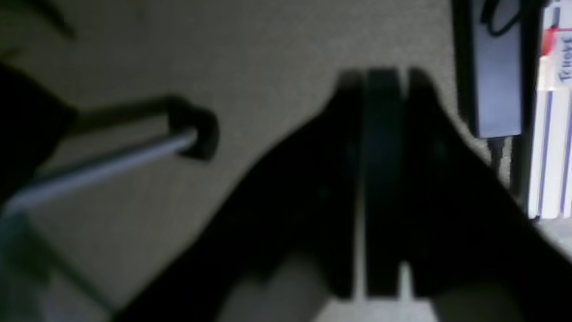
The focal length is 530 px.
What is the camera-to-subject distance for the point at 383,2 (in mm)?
670

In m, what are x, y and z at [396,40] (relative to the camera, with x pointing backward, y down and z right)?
(-0.683, -0.160, 0.146)

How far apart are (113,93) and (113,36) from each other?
81 millimetres

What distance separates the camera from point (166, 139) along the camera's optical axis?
0.764m

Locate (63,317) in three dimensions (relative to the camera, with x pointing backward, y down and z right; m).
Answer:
(-0.977, 0.266, -0.367)

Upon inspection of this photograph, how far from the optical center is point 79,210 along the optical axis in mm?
892

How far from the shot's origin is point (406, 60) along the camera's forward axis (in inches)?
27.13

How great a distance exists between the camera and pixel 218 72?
0.762m

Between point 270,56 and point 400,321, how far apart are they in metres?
0.429

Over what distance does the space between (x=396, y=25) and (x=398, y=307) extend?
0.406m

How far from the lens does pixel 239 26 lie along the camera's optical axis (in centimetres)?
73.1

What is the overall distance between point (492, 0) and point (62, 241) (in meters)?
0.748

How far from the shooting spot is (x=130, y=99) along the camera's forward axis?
0.805 m

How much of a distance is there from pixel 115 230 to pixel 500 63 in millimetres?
636

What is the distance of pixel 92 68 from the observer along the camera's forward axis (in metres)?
0.800

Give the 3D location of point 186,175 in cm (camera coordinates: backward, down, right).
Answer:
(-83.0, 2.1, -14.2)

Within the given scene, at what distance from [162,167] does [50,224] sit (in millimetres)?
218

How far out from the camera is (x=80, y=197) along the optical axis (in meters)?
0.881
